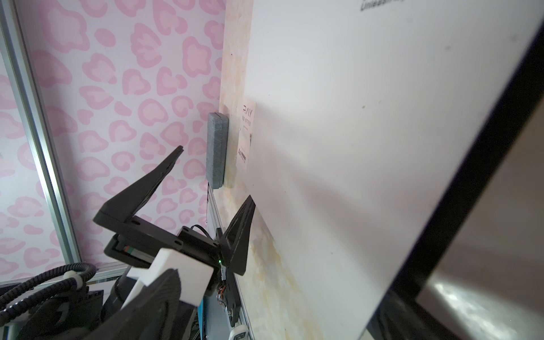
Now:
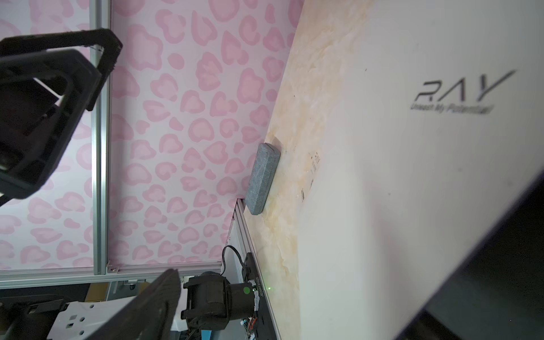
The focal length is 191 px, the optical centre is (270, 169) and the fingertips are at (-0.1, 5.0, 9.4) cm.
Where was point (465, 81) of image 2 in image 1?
out of view
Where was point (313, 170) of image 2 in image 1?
[246, 124]
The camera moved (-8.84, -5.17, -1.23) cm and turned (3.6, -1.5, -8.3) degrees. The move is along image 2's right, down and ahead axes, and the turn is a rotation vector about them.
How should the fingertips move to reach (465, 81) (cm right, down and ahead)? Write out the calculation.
Match in image 1: out of view, so can't triangulate
Depth by eye ≈ 15.1 cm
Right of the camera ≈ 15.5 cm
Down from the camera ≈ -6.6 cm
From the fingertips = (right, down, depth) - fingertips = (15.5, -6.6, 15.1) - (-0.1, 5.0, 9.4) = (15.6, -11.6, 5.7) cm
Would closing now pinch that exact spot? no
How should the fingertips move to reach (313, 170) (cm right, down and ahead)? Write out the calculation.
Match in image 1: (246, 124)
Lens distortion: small
Without the rotation = (246, 124) rotated by (-3.6, 1.5, 8.3) degrees = (257, 134)
Disparity in x = 257 - 313 = -56 px
Pixels from centre = 257 - 270 = -13 px
Depth = (focal length × move right - pixels from centre × move ahead) / disparity = (191 × (-8.84) - (-13) × (-1.23)) / (-56) = (-1688.44 - 15.99) / (-56) = -1704.43 / (-56) = 30.4 cm
Right of the camera ≈ 6.8 cm
Down from the camera ≈ 0.0 cm
From the fingertips = (right, down, depth) - fingertips = (6.8, 0.0, 30.4) - (-0.1, 5.0, 9.4) = (6.9, -5.0, 21.0) cm
Would closing now pinch that exact spot? no
